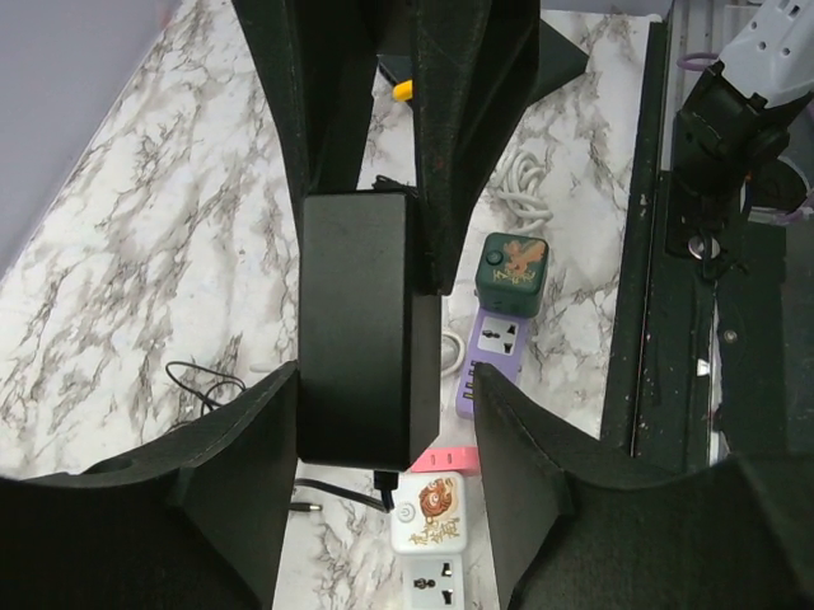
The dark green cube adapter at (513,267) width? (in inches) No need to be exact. 2 in
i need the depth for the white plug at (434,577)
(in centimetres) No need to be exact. 40 cm
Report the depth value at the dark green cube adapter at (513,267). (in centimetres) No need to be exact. 43 cm
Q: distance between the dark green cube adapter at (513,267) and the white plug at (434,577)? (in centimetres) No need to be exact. 26 cm
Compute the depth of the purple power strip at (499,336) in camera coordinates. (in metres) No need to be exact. 0.47 m
